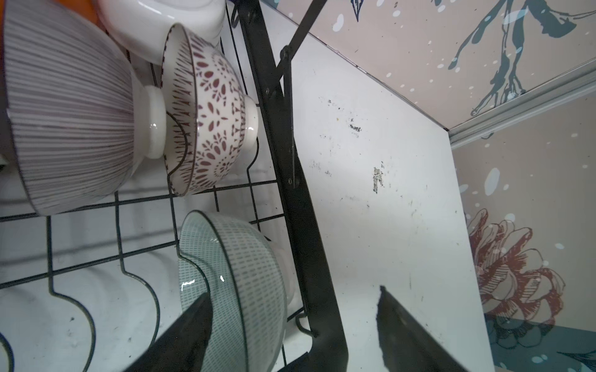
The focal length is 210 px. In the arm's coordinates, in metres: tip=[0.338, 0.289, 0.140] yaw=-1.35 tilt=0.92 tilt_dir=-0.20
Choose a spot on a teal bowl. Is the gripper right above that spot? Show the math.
Teal bowl: pixel (245, 283)
Where the gripper would land: (273, 296)
Gap right in the picture ≈ -0.018 m
Gap up in the picture ≈ 0.008 m
Picture right, in the arm's axes = (cos(yaw), sin(yaw)) = (cos(-1.35), sin(-1.35)) = (0.219, -0.976)
Picture up, in the arm's axes = (-sin(yaw), cos(yaw)) = (0.976, 0.219)
Move = gap right × picture right + gap up × picture up = -0.018 × (0.219, -0.976) + 0.008 × (0.976, 0.219) = (0.004, 0.019) m
Target = tip + move = (0.338, 0.289) + (0.004, 0.019) = (0.342, 0.308) m
Distance to move = √(0.004² + 0.019²) = 0.019 m
Lined up (within 0.02 m)? 0.019 < 0.02, so yes
